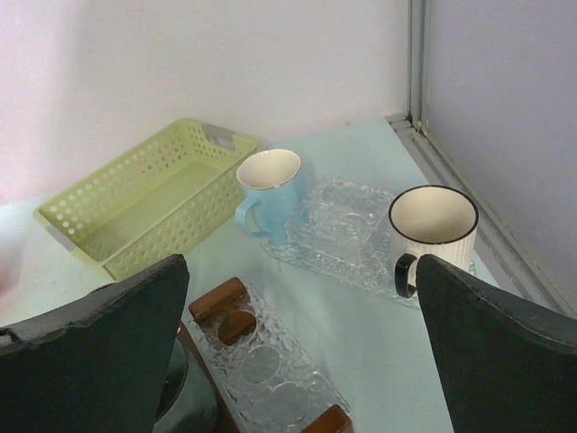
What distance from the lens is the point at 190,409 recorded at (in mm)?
306

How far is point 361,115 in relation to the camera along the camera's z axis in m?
0.765

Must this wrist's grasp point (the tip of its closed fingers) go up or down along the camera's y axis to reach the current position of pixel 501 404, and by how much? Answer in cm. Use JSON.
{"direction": "down", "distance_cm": 2.5}

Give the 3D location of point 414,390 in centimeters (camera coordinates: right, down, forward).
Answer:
(12.1, 16.6, 36.4)

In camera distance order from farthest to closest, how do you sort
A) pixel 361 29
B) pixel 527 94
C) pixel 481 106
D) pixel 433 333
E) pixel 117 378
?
pixel 361 29
pixel 481 106
pixel 527 94
pixel 433 333
pixel 117 378

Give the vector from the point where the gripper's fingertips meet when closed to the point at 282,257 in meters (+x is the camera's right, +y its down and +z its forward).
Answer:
(-0.012, 0.037, 0.374)

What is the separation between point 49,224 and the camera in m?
0.543

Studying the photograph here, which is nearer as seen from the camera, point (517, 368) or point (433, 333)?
point (517, 368)

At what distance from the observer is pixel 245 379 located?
0.400 m

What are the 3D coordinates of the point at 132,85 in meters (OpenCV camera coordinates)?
(-0.267, -0.226, 0.674)

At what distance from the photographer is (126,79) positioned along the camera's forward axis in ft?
2.188

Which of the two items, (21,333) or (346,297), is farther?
(346,297)

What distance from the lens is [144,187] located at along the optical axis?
0.695 m

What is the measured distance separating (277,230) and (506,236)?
0.313 metres

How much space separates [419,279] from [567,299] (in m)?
0.415

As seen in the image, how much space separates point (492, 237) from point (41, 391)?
1.818 ft

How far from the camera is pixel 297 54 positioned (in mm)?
675

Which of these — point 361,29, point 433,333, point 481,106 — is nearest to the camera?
point 433,333

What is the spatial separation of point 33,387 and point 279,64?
2.242 feet

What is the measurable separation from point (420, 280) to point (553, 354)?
7.8 cm

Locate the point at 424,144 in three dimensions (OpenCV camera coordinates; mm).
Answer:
(249, -131, 701)

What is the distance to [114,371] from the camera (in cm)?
9.4

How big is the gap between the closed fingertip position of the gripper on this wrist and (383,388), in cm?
28.2

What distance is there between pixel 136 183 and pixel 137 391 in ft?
2.056

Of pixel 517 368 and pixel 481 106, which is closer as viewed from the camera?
pixel 517 368

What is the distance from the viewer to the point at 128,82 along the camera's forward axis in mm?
670

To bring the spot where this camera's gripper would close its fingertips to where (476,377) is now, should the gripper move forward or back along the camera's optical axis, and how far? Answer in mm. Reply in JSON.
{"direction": "back", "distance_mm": 52}
